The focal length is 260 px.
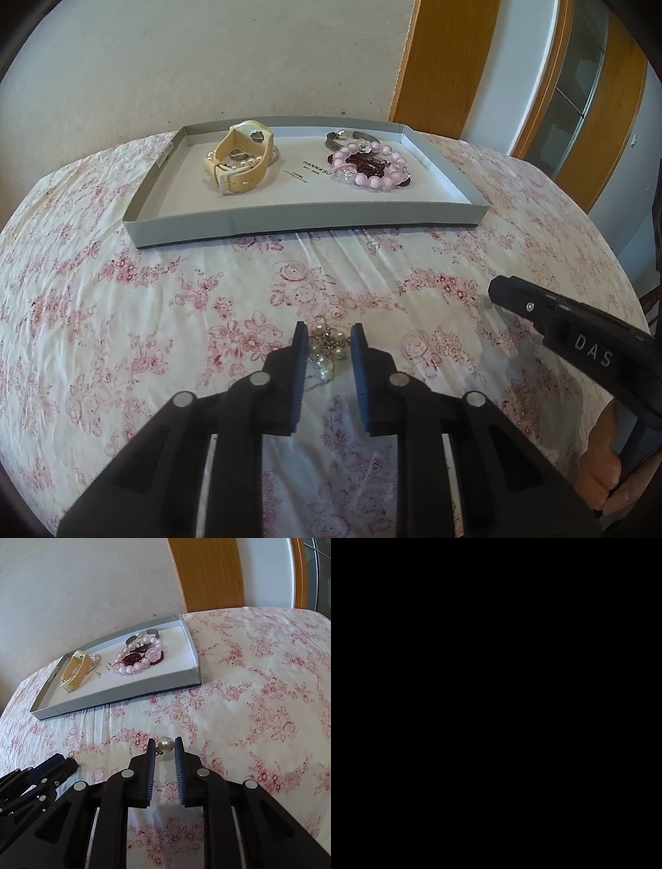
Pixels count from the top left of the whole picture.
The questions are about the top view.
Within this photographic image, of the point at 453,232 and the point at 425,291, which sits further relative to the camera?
the point at 453,232

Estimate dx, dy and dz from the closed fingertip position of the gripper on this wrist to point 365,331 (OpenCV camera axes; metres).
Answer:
(0.020, -0.001, 0.006)

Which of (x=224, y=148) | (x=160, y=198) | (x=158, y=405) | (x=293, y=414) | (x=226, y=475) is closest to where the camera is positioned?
(x=226, y=475)

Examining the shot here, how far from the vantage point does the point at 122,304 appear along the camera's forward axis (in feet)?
0.397

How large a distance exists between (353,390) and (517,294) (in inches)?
4.23

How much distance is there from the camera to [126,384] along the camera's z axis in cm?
9.3

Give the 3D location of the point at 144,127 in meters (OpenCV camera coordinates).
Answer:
(-0.303, -0.233, 0.280)

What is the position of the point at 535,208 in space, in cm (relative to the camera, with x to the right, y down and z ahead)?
(31.6, -9.5, 28.8)

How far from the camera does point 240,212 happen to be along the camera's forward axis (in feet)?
0.490

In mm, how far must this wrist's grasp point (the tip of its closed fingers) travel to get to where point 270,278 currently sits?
51

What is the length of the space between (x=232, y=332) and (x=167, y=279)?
60mm

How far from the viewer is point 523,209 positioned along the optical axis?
0.894ft

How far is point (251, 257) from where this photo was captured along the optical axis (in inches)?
6.24

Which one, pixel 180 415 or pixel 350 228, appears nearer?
pixel 180 415

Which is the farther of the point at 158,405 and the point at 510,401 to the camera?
the point at 510,401

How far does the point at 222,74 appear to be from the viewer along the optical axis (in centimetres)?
26.6

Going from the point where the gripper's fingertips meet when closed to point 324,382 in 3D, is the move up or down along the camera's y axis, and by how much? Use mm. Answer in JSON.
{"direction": "down", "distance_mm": 20}

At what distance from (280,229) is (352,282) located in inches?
2.38

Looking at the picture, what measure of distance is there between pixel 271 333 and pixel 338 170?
16.3cm

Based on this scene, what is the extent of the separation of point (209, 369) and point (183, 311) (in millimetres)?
39

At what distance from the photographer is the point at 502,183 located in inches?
12.18

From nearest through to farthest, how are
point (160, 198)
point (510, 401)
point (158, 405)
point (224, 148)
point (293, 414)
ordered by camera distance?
point (293, 414) < point (158, 405) < point (510, 401) < point (160, 198) < point (224, 148)

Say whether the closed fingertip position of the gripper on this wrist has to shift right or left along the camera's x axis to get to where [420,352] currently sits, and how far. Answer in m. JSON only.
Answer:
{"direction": "right", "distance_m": 0.050}

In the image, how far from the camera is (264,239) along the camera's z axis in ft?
0.556

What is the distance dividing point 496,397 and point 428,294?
8.1cm

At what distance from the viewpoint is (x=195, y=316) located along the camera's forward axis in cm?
12.7

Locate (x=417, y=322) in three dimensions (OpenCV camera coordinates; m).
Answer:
(0.052, 0.031, 0.143)
